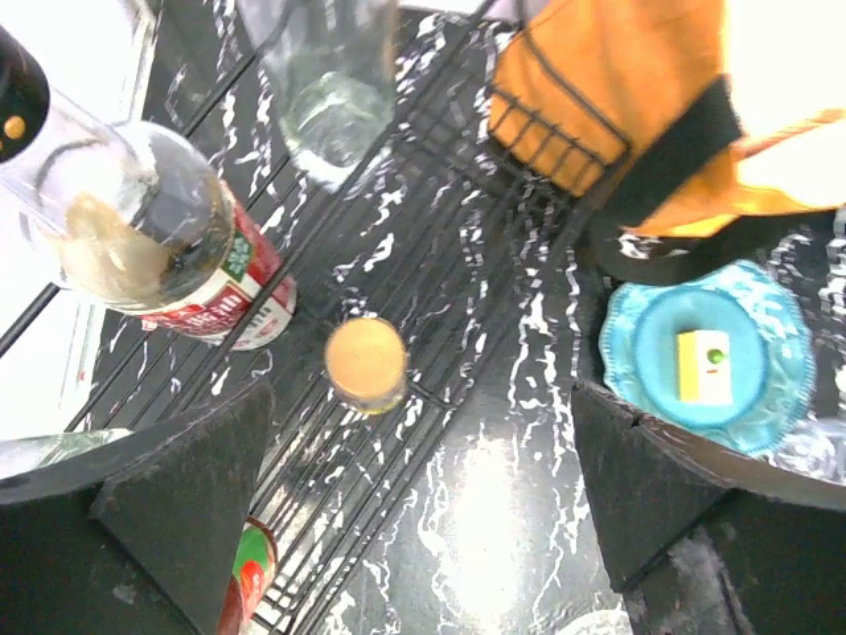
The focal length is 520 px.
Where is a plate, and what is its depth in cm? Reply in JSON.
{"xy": [738, 300], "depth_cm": 50.1}
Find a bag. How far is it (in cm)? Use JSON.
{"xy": [721, 152], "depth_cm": 25.2}
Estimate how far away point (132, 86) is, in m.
0.50
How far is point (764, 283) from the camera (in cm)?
49.2
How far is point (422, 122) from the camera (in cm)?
51.7
